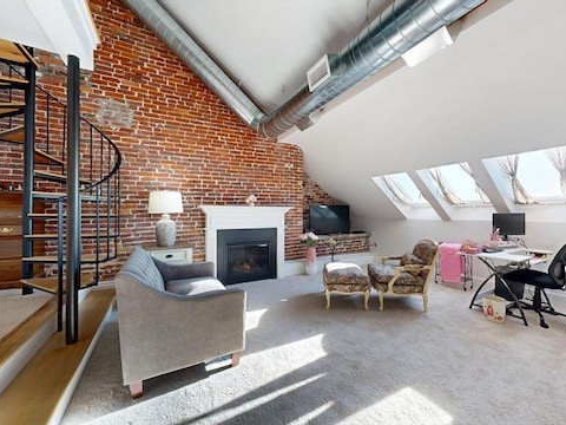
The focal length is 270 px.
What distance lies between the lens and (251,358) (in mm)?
2295

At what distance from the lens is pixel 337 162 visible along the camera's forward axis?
5200 millimetres

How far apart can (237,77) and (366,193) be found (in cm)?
330

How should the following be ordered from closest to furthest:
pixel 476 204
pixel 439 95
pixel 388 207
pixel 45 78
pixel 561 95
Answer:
pixel 561 95 < pixel 439 95 < pixel 45 78 < pixel 476 204 < pixel 388 207

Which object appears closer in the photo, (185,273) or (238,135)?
(185,273)

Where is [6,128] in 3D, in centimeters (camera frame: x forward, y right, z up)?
(350, -330, 101)

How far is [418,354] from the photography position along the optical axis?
2280 millimetres

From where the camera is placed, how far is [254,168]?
4.99m

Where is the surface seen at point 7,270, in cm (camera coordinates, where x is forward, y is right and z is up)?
(308, -289, -62)

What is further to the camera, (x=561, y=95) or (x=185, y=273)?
(x=185, y=273)

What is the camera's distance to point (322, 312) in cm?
327

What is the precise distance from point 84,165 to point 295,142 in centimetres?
327

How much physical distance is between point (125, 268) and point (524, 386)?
115 inches

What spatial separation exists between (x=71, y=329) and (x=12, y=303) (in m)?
1.02

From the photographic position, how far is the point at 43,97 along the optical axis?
3663 mm

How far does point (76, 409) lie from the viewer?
175 cm

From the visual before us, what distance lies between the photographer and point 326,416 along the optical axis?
1.64 meters

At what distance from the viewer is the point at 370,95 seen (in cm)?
309

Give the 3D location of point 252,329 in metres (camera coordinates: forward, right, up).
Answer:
(2.83, -0.30, -1.21)

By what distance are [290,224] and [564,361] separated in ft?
13.1

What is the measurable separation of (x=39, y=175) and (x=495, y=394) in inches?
158

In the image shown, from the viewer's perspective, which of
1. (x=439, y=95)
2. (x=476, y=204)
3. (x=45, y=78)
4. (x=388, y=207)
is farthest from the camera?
(x=388, y=207)

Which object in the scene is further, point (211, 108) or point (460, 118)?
point (211, 108)
